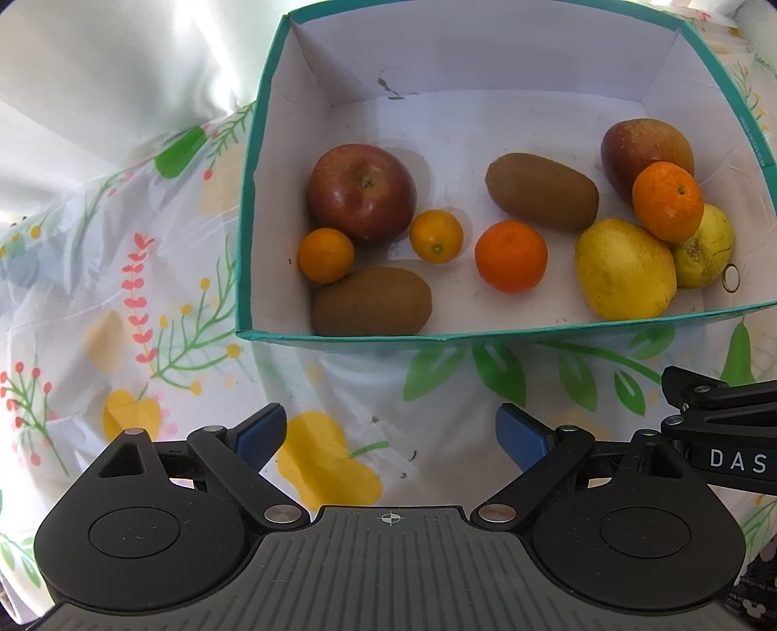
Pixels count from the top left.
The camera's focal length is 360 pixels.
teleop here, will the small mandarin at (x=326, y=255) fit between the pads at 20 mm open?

No.

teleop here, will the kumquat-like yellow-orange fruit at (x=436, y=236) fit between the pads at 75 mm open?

Yes.

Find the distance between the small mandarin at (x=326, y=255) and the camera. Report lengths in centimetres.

Roughly 19.2 cm.

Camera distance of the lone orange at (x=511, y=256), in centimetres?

Roughly 18.9 cm.

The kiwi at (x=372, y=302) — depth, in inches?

Roughly 7.6 in.

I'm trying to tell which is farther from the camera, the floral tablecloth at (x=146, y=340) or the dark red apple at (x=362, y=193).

The floral tablecloth.

